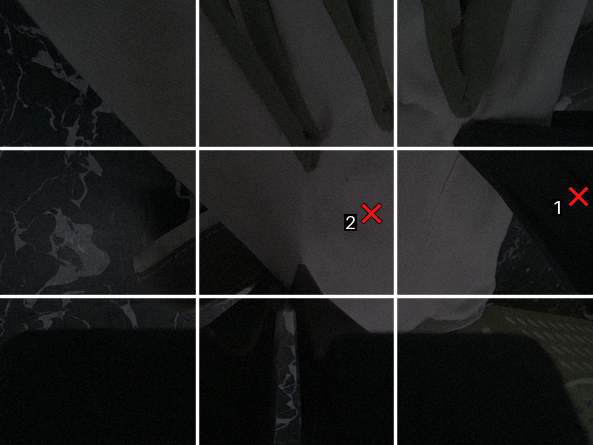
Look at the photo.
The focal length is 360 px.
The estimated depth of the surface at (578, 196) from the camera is 12.7 cm.
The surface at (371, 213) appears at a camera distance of 15.1 cm.
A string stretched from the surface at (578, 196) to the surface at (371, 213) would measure 7.3 cm.
